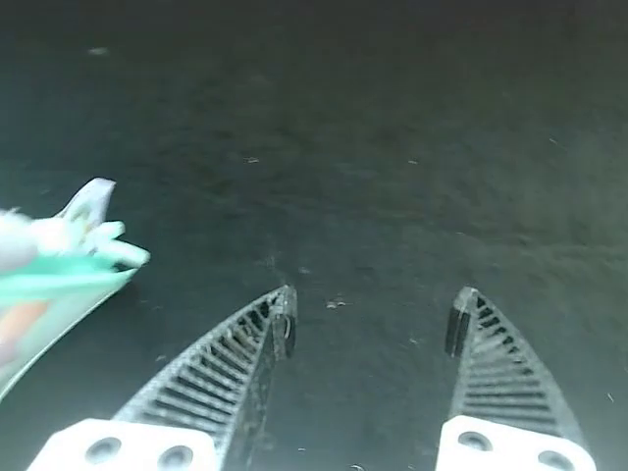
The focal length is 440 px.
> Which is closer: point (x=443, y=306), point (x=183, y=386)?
Point (x=183, y=386)
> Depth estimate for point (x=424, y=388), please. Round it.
Roughly 25cm
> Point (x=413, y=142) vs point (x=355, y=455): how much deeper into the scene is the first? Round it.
Roughly 5cm
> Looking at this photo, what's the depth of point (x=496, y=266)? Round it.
Roughly 27cm
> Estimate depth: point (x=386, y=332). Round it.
Roughly 26cm
